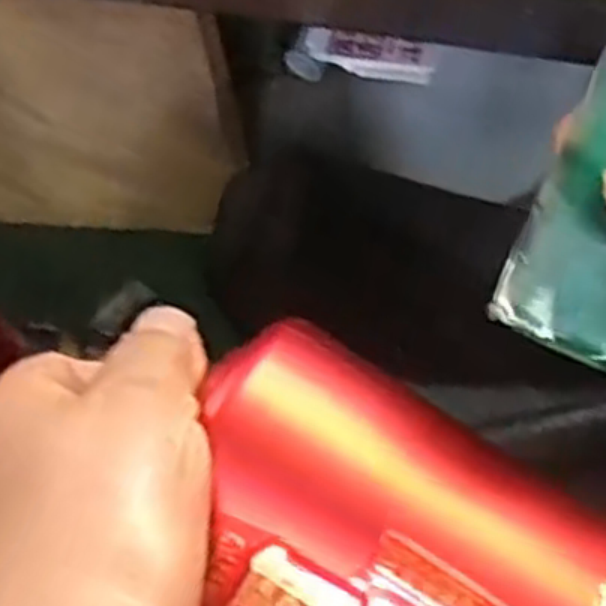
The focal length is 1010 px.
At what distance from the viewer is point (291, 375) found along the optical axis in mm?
271

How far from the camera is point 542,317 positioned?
0.24 meters

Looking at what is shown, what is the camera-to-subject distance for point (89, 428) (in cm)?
22.3

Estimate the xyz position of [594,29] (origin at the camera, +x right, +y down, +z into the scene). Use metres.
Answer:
(0.109, -0.102, 0.361)

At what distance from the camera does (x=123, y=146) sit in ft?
3.23

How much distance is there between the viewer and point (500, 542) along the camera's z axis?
0.870 feet

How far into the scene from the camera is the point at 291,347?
0.27 metres

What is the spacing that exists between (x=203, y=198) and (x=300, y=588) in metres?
0.84

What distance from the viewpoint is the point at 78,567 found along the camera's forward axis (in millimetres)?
204

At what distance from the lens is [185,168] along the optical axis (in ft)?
3.33

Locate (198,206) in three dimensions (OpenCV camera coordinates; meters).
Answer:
(-0.105, -0.102, 1.066)

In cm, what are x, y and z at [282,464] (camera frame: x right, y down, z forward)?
(-0.4, 4.0, 26.9)

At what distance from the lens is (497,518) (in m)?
0.27

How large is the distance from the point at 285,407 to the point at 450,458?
4.5cm
